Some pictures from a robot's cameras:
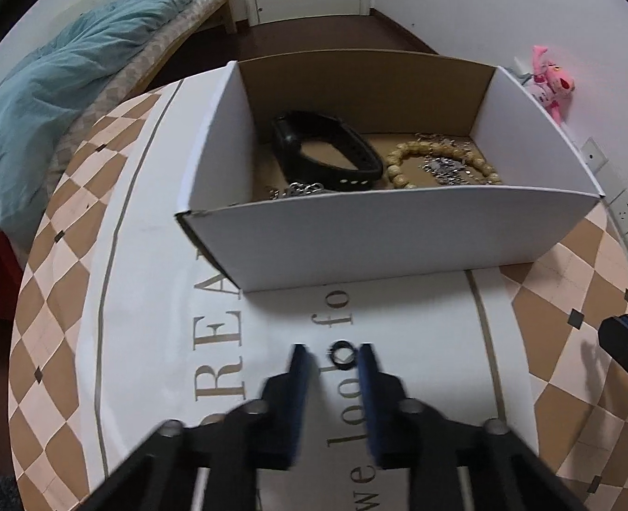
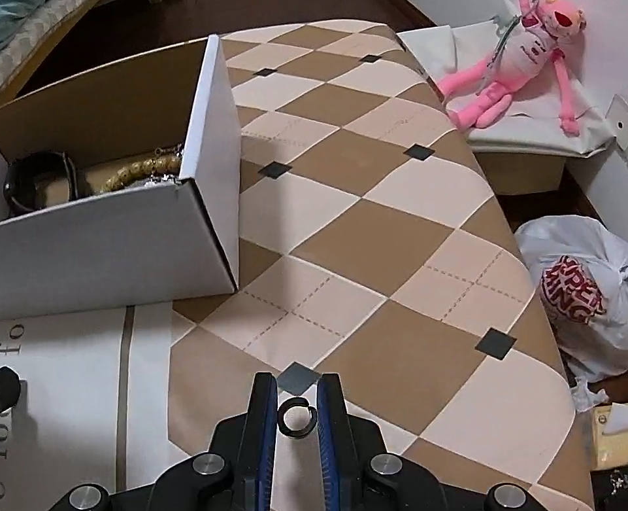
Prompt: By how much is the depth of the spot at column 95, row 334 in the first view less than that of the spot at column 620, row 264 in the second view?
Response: 34 centimeters

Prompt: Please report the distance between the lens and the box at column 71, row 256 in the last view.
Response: 14 centimeters

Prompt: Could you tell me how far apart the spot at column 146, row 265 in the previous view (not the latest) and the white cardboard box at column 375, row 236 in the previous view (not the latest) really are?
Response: 14 centimeters

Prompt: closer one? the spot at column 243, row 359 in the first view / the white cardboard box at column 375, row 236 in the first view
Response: the white cardboard box at column 375, row 236 in the first view

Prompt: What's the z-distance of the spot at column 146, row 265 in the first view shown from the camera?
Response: 16 centimeters

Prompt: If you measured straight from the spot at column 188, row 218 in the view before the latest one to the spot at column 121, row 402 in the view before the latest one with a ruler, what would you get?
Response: 12 centimeters

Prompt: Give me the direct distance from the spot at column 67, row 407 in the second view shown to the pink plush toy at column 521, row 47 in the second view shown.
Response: 82 centimeters

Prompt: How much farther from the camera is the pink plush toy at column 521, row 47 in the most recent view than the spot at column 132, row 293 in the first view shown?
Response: 46 centimeters

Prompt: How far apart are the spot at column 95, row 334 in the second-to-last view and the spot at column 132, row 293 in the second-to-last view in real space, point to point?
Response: 4 centimeters

